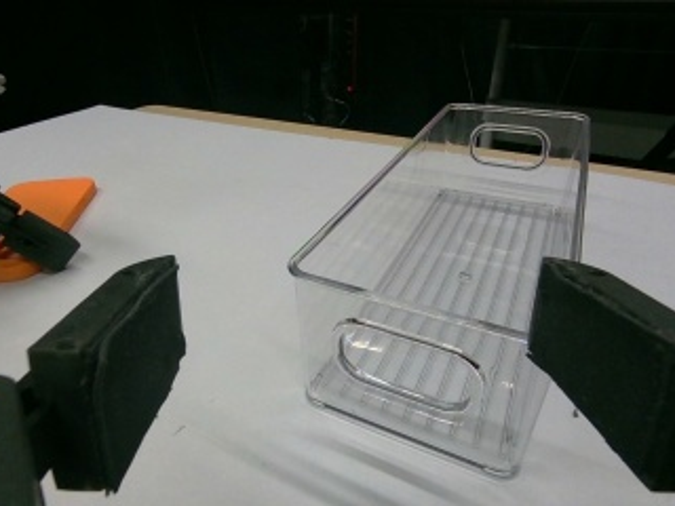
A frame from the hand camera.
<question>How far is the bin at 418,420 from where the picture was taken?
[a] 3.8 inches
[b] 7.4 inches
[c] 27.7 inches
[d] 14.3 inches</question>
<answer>[b]</answer>
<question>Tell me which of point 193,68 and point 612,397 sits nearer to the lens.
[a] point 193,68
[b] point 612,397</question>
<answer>[b]</answer>
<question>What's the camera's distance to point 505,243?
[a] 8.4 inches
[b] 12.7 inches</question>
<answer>[b]</answer>
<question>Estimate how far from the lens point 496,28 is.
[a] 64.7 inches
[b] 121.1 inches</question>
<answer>[a]</answer>
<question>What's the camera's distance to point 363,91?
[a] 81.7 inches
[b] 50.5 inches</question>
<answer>[a]</answer>
